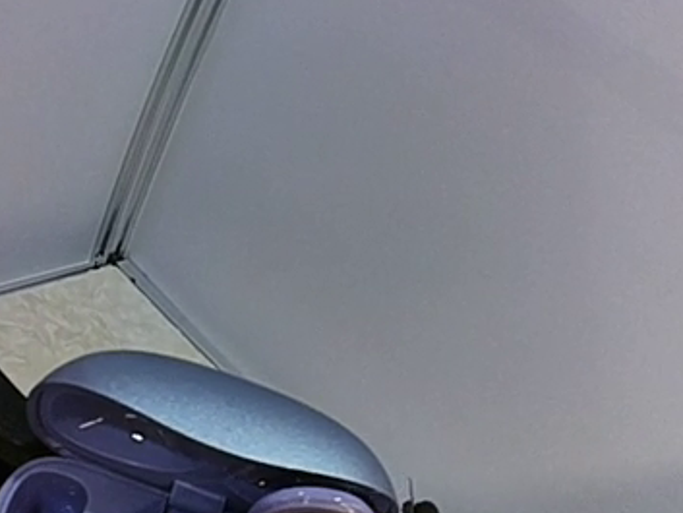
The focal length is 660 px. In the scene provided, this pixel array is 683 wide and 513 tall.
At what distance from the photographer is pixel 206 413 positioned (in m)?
0.093

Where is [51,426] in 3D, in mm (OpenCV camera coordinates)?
(-45, 27, 95)

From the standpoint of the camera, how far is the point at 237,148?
2.349ft

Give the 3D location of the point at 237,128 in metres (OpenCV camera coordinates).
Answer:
(-0.115, -0.139, 0.711)

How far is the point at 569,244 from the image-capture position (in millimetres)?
554

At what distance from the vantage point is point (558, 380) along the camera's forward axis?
58.4 cm

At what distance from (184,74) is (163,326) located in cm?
29.3

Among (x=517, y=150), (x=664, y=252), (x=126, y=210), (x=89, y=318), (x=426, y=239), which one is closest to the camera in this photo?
(x=664, y=252)

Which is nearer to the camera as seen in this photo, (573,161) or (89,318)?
(573,161)

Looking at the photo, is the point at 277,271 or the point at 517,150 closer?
the point at 517,150

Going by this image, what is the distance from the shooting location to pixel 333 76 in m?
0.638

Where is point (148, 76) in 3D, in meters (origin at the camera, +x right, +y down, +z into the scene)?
(-0.223, -0.203, 0.714)

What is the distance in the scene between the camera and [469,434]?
25.24 inches

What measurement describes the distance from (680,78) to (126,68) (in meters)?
0.555

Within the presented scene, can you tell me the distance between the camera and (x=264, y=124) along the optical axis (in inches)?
27.22

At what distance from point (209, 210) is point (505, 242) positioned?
1.139 feet

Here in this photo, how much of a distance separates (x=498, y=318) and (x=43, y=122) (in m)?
0.495

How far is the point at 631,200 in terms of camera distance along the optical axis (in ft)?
1.703

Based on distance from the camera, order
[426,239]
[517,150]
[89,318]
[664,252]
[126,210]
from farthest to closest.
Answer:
[126,210] > [89,318] > [426,239] > [517,150] > [664,252]

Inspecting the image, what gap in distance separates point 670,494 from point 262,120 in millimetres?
563

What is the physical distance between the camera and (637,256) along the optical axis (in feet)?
1.724

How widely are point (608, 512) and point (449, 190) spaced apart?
13.93 inches
